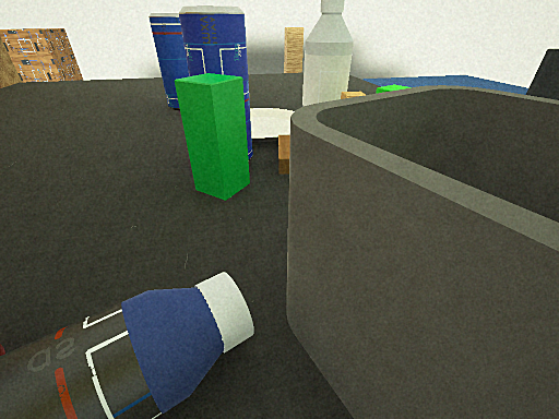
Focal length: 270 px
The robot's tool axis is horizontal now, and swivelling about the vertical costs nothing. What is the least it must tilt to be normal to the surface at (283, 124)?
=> approximately 89 deg
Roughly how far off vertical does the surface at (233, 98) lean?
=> approximately 0 deg
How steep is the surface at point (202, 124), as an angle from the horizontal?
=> approximately 90 deg
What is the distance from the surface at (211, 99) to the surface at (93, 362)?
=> approximately 15.8 cm
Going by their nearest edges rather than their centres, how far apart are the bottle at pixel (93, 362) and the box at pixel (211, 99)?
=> approximately 10.6 cm
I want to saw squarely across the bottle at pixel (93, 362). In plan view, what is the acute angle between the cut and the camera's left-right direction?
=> approximately 55 deg
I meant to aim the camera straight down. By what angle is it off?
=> approximately 56 deg
